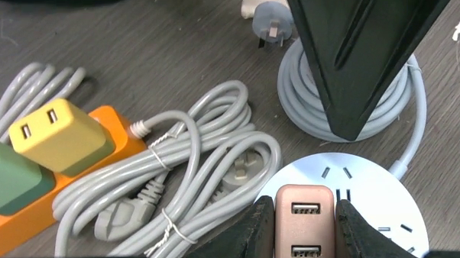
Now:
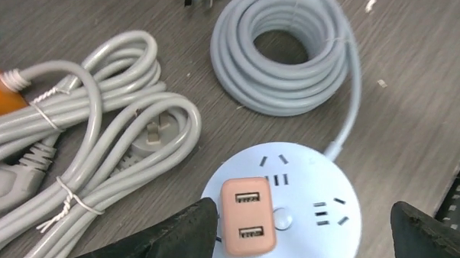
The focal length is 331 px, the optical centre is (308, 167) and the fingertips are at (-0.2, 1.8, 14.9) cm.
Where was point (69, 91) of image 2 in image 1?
[177, 135]
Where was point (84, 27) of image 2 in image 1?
[193, 82]
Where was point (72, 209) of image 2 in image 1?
[171, 237]
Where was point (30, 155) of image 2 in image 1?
[145, 190]
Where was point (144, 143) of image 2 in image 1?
[232, 178]
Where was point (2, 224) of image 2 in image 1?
[120, 249]
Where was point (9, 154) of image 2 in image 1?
[130, 189]
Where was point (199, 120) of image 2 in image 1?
[279, 155]
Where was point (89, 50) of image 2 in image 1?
[194, 100]
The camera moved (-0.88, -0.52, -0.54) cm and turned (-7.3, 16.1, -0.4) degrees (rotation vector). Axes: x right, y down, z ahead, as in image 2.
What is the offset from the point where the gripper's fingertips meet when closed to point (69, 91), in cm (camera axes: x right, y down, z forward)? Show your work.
Same point in image 1: (177, 135)
Lens distortion: small
Corrected for the turn = (177, 135) rotated by (7.3, -16.1, 0.4) degrees = (48, 80)
Disparity in x = 48 - 69 = -21 px
Pixels from centre = 48 - 308 = -260 px
Depth = (focal length * move right - pixels from centre * move ahead) / disparity = (331 * (-0.88) - (-260) * (-0.54)) / (-21) = (-291.28 - 140.4) / (-21) = -431.68 / (-21) = 20.6 cm
Right of the camera ≈ -15.1 cm
Down from the camera ≈ -4.8 cm
From the fingertips = (right, down, depth) - fingertips = (-15.1, -4.8, 20.6) - (-0.2, 1.8, 14.9) = (-14.9, -6.6, 5.7) cm
Between the fingers? no
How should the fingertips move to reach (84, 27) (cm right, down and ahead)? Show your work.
Same point in image 1: (193, 82)
Lens distortion: too large to triangulate
Estimated depth ≈ 25.9 cm
Right of the camera ≈ -17.8 cm
Down from the camera ≈ -11.2 cm
From the fingertips = (right, down, depth) - fingertips = (-17.8, -11.2, 25.9) - (-0.2, 1.8, 14.9) = (-17.6, -13.0, 11.0) cm
Between the fingers? no
